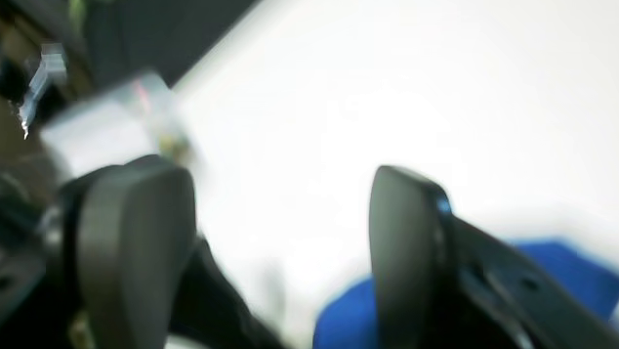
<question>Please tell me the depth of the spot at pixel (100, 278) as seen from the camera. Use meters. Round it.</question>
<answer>0.08 m</answer>
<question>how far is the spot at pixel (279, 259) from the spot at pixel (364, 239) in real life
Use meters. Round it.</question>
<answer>0.05 m</answer>
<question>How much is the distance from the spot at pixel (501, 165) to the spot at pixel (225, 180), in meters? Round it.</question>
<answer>0.16 m</answer>
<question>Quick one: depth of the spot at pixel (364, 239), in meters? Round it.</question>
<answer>0.24 m</answer>
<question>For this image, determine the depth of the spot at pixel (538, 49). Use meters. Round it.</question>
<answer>0.24 m</answer>
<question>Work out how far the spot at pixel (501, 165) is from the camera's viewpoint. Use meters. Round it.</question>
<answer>0.23 m</answer>
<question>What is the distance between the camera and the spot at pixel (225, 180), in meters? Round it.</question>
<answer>0.31 m</answer>
